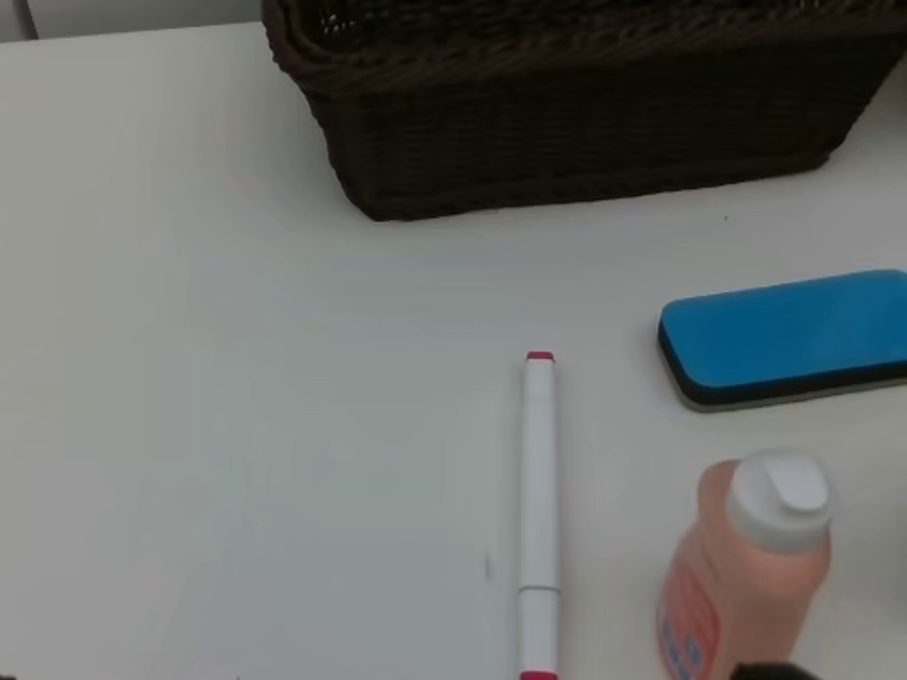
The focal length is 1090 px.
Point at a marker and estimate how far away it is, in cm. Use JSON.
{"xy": [540, 437], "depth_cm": 43.5}
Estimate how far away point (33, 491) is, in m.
0.44
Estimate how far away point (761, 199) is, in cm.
52.7
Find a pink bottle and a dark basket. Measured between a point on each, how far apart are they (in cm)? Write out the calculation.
Pink bottle: at (752, 560), depth ~ 30.3 cm
Dark basket: at (457, 107), depth ~ 45.8 cm
Gap in the image plane ~ 18.3 cm
Depth gap = 45.8 - 30.3 = 15.5 cm
Straight-line distance = sqrt(gap in the image plane**2 + depth gap**2) = sqrt(18.3**2 + 15.5**2) = 24.0 cm
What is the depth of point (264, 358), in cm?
48.2
